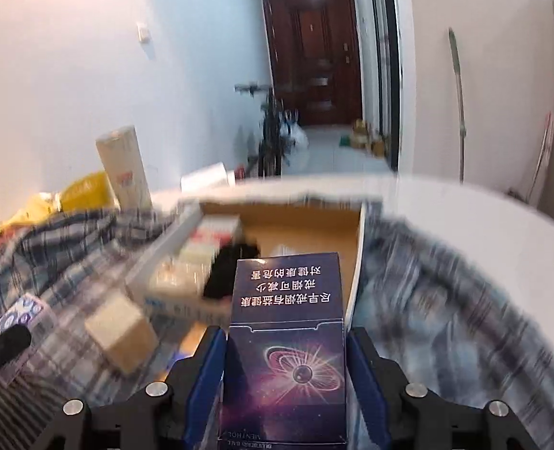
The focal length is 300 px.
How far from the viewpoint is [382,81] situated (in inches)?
101.80

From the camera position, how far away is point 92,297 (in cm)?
32.8

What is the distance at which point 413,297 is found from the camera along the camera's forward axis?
0.827 feet

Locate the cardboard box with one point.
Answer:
[356,263]

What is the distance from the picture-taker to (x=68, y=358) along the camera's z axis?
0.24 metres

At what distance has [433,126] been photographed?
1289mm

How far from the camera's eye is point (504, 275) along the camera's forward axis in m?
0.28

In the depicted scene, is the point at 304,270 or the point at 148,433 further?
the point at 304,270

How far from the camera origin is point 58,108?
70.9 centimetres

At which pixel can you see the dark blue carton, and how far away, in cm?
[286, 369], 10.2 cm

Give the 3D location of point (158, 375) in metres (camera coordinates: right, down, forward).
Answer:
(-0.109, 0.133, 0.226)

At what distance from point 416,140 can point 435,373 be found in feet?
4.68

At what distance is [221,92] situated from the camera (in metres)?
2.07

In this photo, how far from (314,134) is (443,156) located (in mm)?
2552

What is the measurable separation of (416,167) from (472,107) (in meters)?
0.47

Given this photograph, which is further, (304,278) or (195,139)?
(195,139)

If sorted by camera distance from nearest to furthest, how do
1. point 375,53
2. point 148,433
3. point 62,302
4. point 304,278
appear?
point 148,433 < point 304,278 < point 62,302 < point 375,53

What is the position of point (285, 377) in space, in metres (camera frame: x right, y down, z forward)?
(0.003, 0.057, 0.100)

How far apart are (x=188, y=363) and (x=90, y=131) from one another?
43.02 inches
